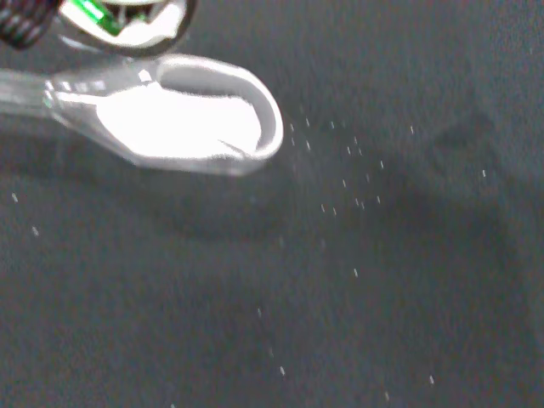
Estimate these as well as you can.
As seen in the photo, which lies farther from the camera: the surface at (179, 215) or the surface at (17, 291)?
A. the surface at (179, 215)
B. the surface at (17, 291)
A
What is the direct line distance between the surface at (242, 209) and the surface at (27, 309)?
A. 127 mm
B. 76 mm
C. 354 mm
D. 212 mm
B
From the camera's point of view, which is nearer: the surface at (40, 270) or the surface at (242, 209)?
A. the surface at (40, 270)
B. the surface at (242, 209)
A
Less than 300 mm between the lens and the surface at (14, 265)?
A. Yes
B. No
A
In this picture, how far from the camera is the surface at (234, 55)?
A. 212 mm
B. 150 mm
A
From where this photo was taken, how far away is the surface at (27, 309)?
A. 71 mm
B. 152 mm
B
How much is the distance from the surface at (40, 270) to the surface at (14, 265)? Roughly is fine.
7 mm.
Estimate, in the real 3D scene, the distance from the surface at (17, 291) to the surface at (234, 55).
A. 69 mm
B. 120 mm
B
